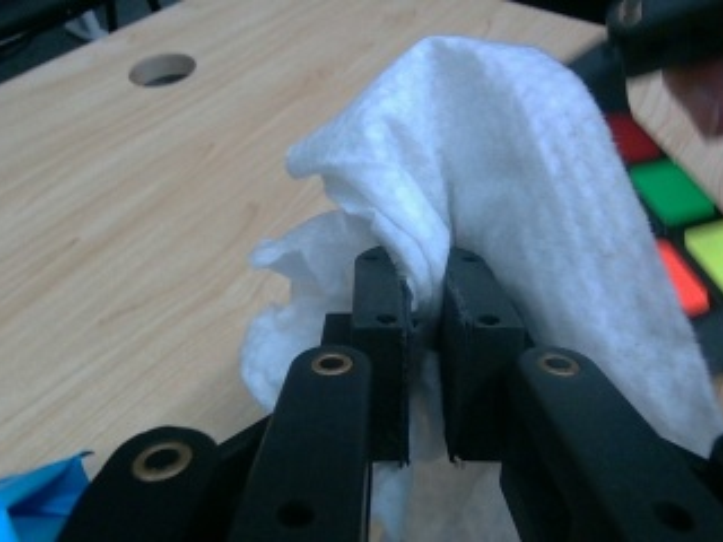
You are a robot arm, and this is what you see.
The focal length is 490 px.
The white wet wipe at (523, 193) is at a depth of 8.4 cm.
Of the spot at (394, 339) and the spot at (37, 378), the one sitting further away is the spot at (37, 378).
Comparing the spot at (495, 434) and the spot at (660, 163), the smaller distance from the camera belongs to the spot at (495, 434).
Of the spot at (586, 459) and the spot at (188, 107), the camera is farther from the spot at (188, 107).
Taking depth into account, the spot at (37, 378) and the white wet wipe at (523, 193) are 21.6 cm apart.
